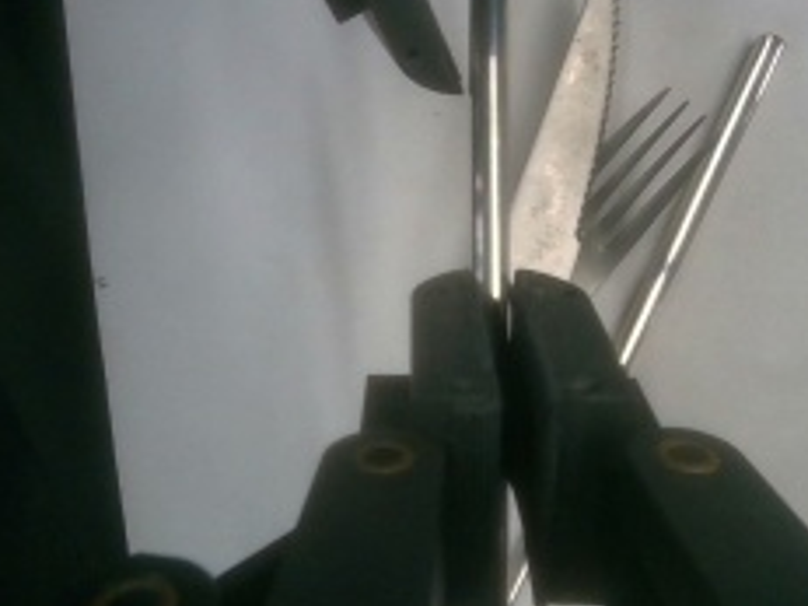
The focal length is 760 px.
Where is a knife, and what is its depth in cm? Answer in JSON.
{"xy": [564, 152], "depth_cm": 18.3}
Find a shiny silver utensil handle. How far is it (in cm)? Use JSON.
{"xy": [757, 64], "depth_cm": 20.4}
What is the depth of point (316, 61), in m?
0.197
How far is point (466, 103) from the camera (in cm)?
19.8
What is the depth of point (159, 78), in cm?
19.4
